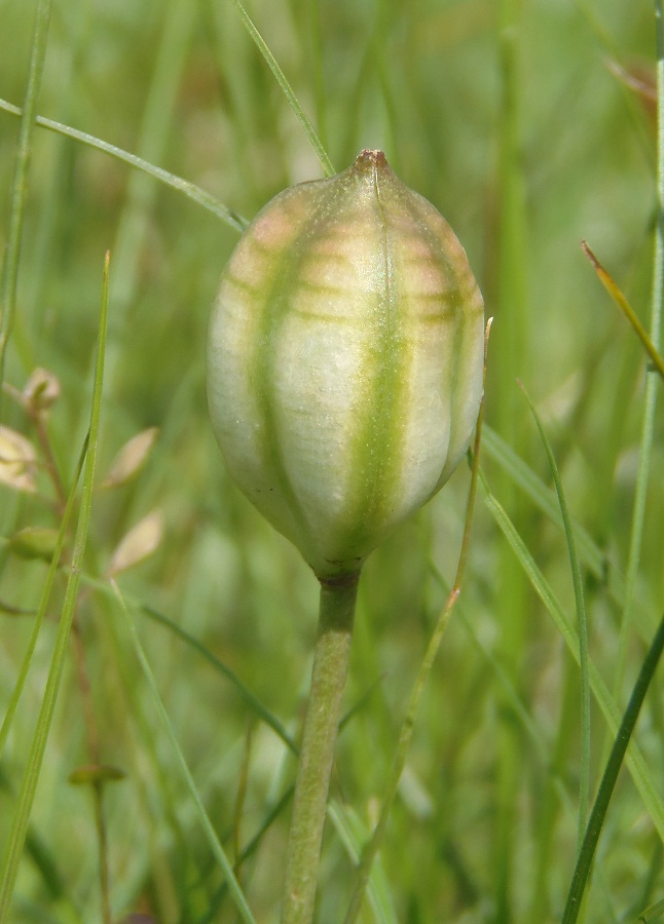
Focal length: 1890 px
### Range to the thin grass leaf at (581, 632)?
110 mm

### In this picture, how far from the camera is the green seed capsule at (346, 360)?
93 mm

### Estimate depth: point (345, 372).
94 mm

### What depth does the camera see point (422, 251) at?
95 mm

